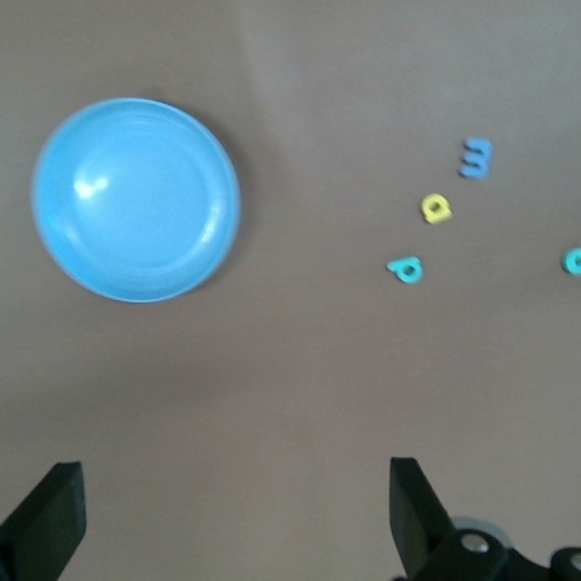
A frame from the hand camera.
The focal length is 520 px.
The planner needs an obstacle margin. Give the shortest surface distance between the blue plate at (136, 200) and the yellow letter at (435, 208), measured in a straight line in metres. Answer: 0.182
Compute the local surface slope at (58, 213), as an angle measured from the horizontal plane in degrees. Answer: 28
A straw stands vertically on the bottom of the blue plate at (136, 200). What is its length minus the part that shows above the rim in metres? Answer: 0.019
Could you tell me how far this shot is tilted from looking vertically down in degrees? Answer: 13
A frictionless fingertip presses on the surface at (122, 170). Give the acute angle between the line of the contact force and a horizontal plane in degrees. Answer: 89
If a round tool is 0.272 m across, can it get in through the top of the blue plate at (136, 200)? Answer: No.
